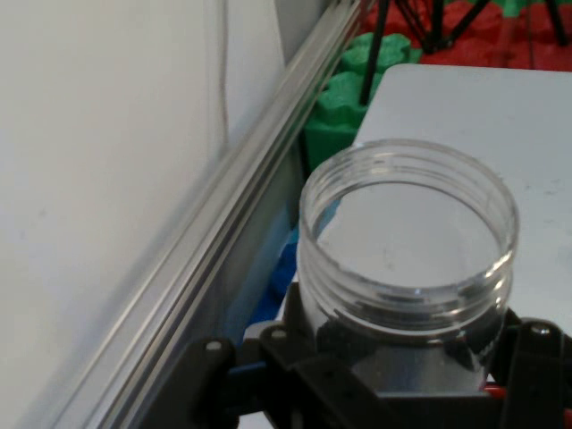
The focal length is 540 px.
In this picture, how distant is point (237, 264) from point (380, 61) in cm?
46.6

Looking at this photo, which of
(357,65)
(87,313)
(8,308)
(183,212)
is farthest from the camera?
(357,65)

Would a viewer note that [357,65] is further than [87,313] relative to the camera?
Yes

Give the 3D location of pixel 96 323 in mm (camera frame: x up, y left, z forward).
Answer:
(-127, 218, 629)

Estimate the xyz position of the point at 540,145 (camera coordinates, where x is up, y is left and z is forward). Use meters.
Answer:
(0.089, -0.327, 0.702)

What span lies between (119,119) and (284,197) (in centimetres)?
58.0

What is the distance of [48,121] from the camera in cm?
52.3

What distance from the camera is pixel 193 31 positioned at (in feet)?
2.380

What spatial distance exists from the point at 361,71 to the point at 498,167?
41.2 cm

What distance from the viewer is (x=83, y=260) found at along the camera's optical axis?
0.597 meters

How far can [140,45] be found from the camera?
632 mm

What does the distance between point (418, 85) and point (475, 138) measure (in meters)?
0.159

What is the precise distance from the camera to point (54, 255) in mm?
555

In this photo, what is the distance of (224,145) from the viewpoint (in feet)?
2.758

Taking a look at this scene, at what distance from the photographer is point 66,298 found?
57.9 cm

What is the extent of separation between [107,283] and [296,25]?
0.627m

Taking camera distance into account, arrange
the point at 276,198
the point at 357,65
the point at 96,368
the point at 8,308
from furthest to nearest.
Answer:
the point at 276,198 > the point at 357,65 > the point at 96,368 > the point at 8,308

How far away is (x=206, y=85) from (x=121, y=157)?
0.203 m

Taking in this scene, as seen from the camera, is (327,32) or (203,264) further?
(327,32)

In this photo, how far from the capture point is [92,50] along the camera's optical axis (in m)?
0.563

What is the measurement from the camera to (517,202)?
0.635 meters

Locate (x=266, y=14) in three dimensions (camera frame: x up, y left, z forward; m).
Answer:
(0.334, 0.032, 0.908)

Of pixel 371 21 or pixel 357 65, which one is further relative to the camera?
pixel 371 21
